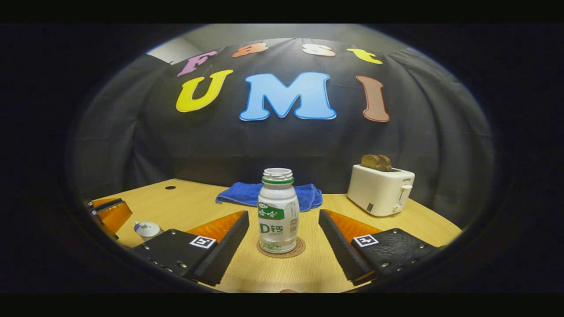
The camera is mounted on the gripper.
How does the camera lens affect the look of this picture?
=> The wide fisheye lens bends the scene and leaves the corners dark.
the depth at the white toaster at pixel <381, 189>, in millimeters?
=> 295 millimetres
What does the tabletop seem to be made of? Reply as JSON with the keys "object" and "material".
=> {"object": "tabletop", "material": "wood or wood-look laminate"}
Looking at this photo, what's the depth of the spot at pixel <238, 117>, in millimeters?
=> 548 millimetres
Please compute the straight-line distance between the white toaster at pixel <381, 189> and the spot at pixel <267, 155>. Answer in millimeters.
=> 420 millimetres
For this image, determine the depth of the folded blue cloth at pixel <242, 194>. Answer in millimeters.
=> 427 millimetres
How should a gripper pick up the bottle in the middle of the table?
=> Grip its sides gently, keeping it upright.
